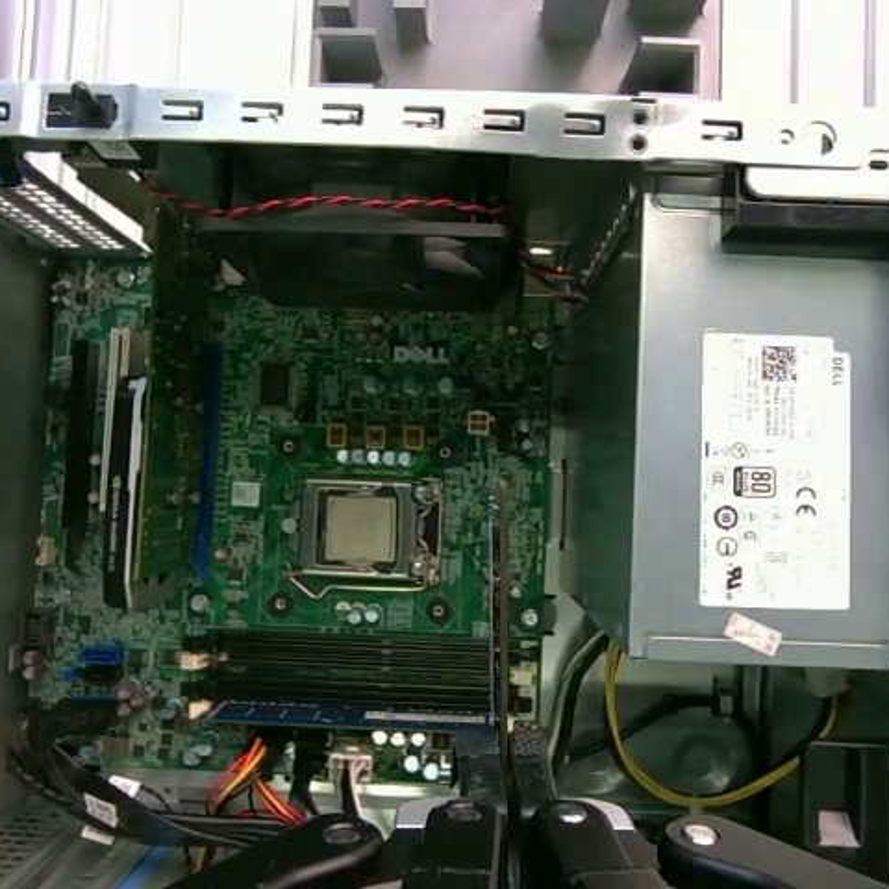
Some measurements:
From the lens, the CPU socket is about 13.5 in away.
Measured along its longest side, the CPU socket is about 2.6 in.
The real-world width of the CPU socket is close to 1.8 in.
